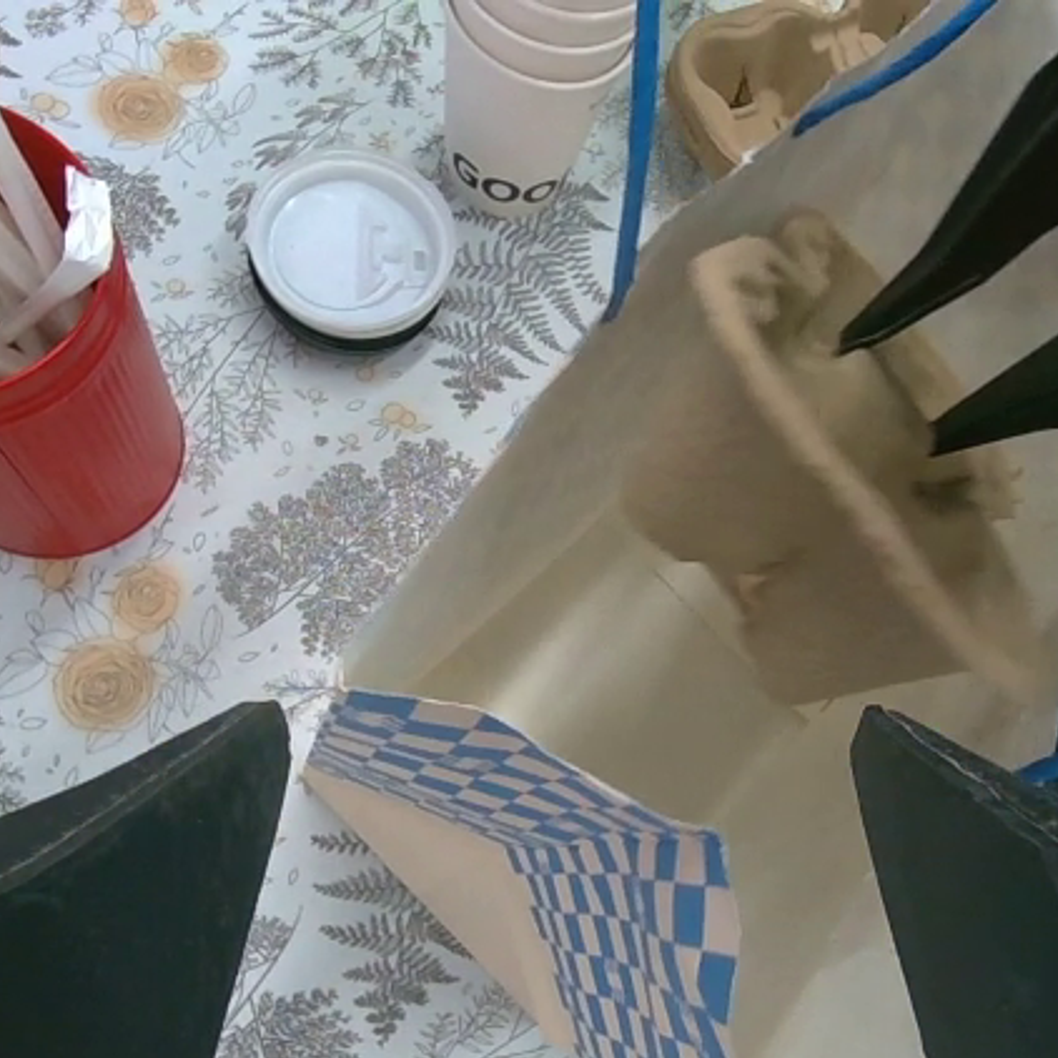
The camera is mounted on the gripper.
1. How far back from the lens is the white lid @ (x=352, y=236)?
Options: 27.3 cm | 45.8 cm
45.8 cm
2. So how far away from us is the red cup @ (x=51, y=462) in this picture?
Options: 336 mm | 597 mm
336 mm
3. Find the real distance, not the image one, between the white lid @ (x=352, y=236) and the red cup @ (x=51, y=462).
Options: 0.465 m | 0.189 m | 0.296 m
0.189 m
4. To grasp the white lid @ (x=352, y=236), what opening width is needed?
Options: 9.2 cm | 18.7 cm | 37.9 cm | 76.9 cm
9.2 cm
